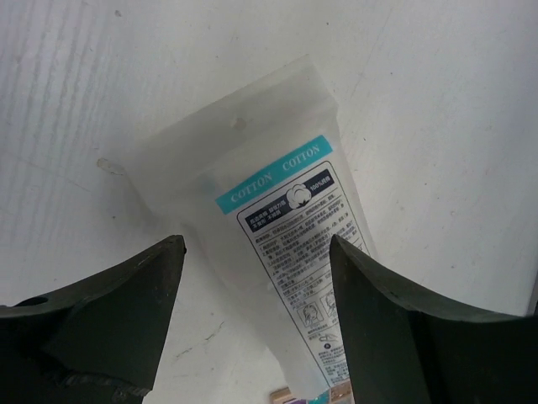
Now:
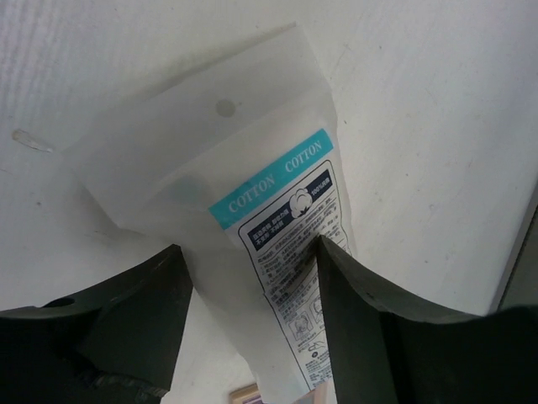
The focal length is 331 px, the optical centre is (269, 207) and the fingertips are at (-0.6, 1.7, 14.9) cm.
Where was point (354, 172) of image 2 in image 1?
[375, 184]
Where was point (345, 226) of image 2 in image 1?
[360, 227]
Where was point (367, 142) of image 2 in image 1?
[386, 156]
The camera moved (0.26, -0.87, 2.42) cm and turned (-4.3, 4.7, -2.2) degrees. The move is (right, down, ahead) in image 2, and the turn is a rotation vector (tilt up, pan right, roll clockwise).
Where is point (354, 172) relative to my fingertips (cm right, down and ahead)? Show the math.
In image 1: (375, 184)
Lens distortion: small
With the camera's turn undone = (375, 184) rotated by (4.3, -4.7, 2.2) degrees = (348, 163)
Disparity in y = 163 − 172 = -9 px, too small to triangulate
Depth by eye ≈ 18.9 cm
Right of the camera = (x − centre x) × depth ÷ focal length = (354 − 269) × 18.9 ÷ 331 = 4.9 cm
Down from the camera = (y − centre y) × depth ÷ focal length = (172 − 207) × 18.9 ÷ 331 = -2.0 cm
From the fingertips = (right, down, depth) − fingertips = (4.9, -2.0, 18.9) − (-0.6, 1.7, 14.9) = (5.5, -3.7, 4.0) cm
Between the fingers? no
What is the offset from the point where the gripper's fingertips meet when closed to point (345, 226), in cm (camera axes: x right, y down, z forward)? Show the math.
In image 1: (360, 227)
Lens distortion: small
With the camera's turn undone = (360, 227) rotated by (4.3, -4.7, 2.2) degrees = (331, 205)
Disparity in y = 205 − 226 = -21 px
Pixels from centre = 205 − 207 = -2 px
Depth = (focal length × move down − pixels from centre × move ahead) ÷ disparity = (331 × (-0.87) − (-2) × 2.42) ÷ (-21) = (-287.97 − (-4.84)) ÷ (-21) = -283.13 ÷ (-21) = 13.5 cm
Right of the camera = (x − centre x) × depth ÷ focal length = (345 − 269) × 13.5 ÷ 331 = 3.1 cm
Down from the camera = (y − centre y) × depth ÷ focal length = (226 − 207) × 13.5 ÷ 331 = 0.8 cm
From the fingertips = (right, down, depth) − fingertips = (3.1, 0.8, 13.5) − (-0.6, 1.7, 14.9) = (3.7, -0.9, -1.4) cm
Between the fingers? maybe
